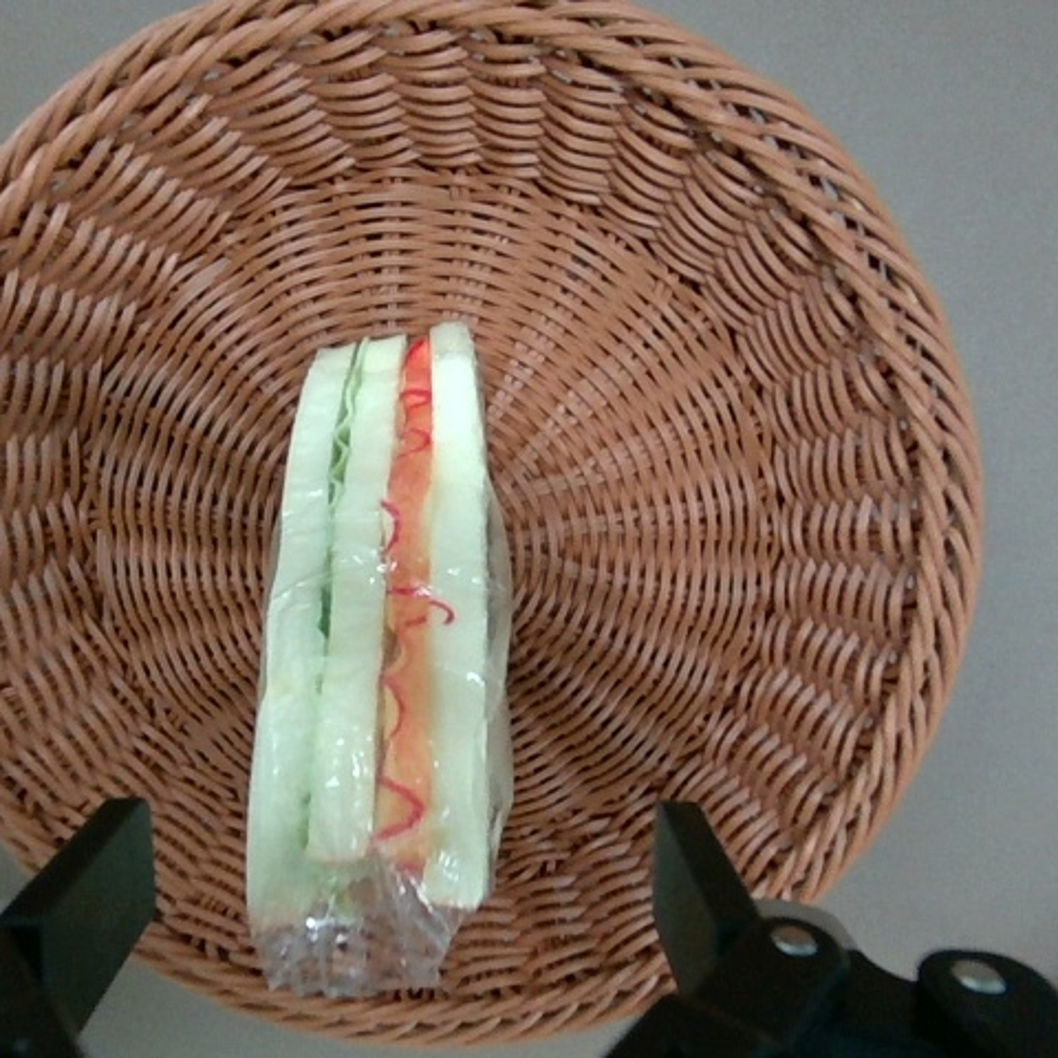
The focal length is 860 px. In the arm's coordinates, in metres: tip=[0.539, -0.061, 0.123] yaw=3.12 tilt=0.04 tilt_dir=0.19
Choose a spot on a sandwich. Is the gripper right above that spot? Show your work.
Sandwich: pixel (391, 640)
Going straight down, the gripper lands at: (412, 803)
Gap right in the picture ≈ -0.007 m
Gap up in the picture ≈ 0.027 m
Picture right, in the arm's axes = (cos(yaw), sin(yaw)) = (cos(3.12), sin(3.12)) = (-1.000, 0.022)
Picture up, in the arm's axes = (-sin(yaw), cos(yaw)) = (-0.022, -1.000)
Move = gap right × picture right + gap up × picture up = -0.007 × (-1.000, 0.022) + 0.027 × (-0.022, -1.000) = (0.006, -0.027) m
Goal = tip + move = (0.539, -0.061) + (0.006, -0.027) = (0.545, -0.088) m
Distance to move = √(0.006² + (-0.027)²) = 0.028 m
Lined up (within 0.02 m)? 0.028 ≥ 0.02, so no
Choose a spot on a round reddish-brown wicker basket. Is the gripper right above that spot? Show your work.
Round reddish-brown wicker basket: pixel (754, 508)
Going straight down, the gripper lands at: (412, 803)
Gap right in the picture ≈ 0.093 m
Gap up in the picture ≈ 0.044 m
Picture right, in the arm's axes = (cos(yaw), sin(yaw)) = (cos(3.12), sin(3.12)) = (-1.000, 0.022)
Picture up, in the arm's axes = (-sin(yaw), cos(yaw)) = (-0.022, -1.000)
Move = gap right × picture right + gap up × picture up = 0.093 × (-1.000, 0.022) + 0.044 × (-0.022, -1.000) = (-0.094, -0.042) m
Goal = tip + move = (0.539, -0.061) + (-0.094, -0.042) = (0.445, -0.103) m
Distance to move = √((-0.094)² + (-0.042)²) = 0.103 m
Lined up (within 0.02 m)? 0.103 ≥ 0.02, so no
